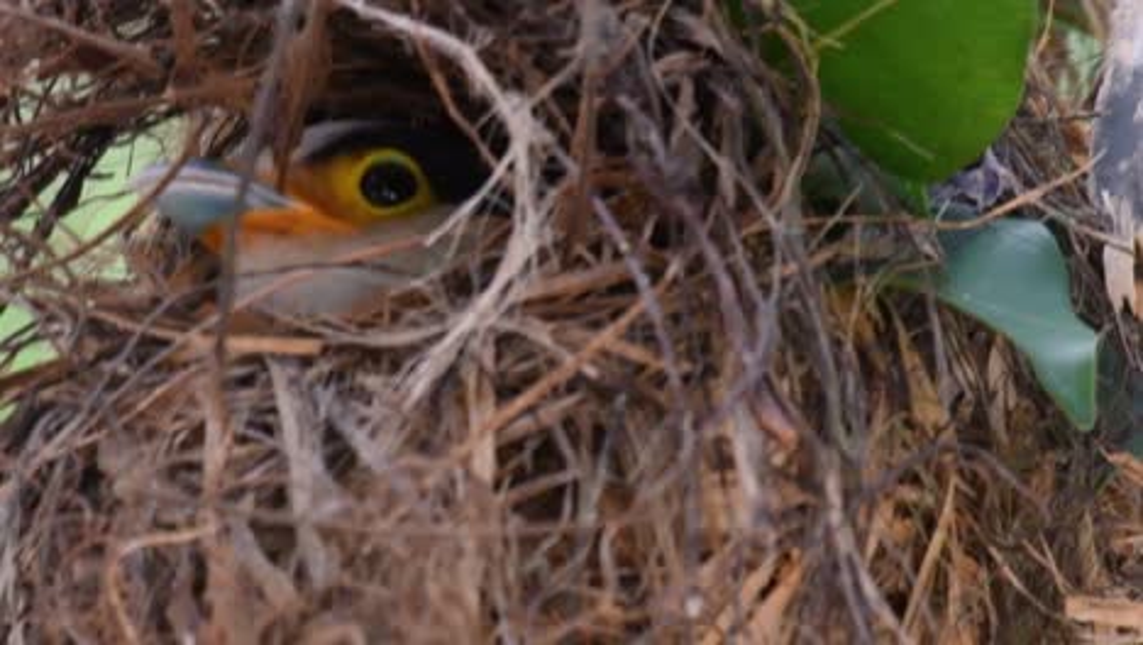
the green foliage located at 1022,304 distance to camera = 0.319 meters
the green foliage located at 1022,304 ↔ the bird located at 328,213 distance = 0.080 meters
